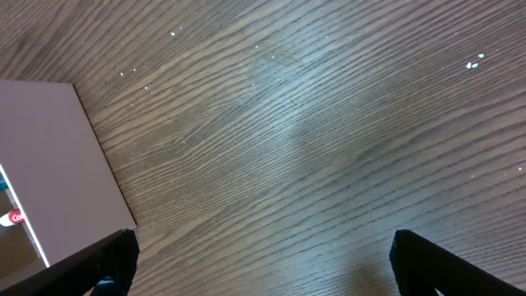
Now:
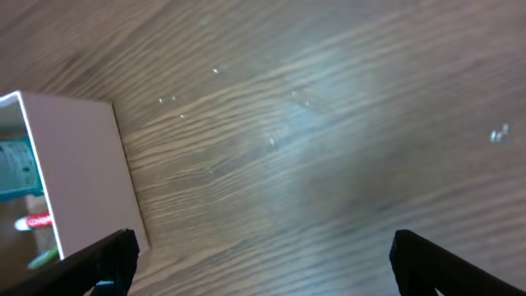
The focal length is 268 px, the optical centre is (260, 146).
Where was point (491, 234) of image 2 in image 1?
[472, 168]
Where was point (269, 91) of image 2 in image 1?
[231, 48]
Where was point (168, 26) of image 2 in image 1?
out of view
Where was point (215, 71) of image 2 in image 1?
[173, 34]
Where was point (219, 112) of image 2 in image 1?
[183, 78]
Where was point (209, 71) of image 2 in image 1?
[167, 35]
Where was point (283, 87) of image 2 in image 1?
[246, 41]
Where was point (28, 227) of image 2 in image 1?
[12, 222]
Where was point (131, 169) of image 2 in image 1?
[105, 150]
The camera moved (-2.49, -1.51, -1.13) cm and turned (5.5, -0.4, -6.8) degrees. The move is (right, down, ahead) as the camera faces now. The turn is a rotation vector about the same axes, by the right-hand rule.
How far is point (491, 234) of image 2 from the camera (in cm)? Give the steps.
In image 1: (472, 168)
Lens distortion: small
With the camera's turn undone = (472, 168) rotated by (-5.5, 0.4, 6.8) degrees = (473, 220)
Disparity in x = 473 − 491 = -18 px
Pixels from centre = 473 − 260 = 213 px
Depth = (focal length × move right − pixels from centre × move ahead) / disparity = (268 × (-2.49) − 213 × (-1.13)) / (-18) = (-667.32 − (-240.69)) / (-18) = -426.63 / (-18) = 23.7 cm
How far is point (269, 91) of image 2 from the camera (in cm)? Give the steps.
In image 1: (231, 48)
Lens distortion: small
With the camera's turn undone = (231, 48) rotated by (-5.5, 0.4, 6.8) degrees = (244, 74)
Disparity in x = 244 − 269 = -25 px
Pixels from centre = 244 − 260 = -16 px
Depth = (focal length × move right − pixels from centre × move ahead) / disparity = (268 × (-2.49) − (-16) × (-1.13)) / (-25) = (-667.32 − 18.08) / (-25) = -685.4 / (-25) = 27.4 cm
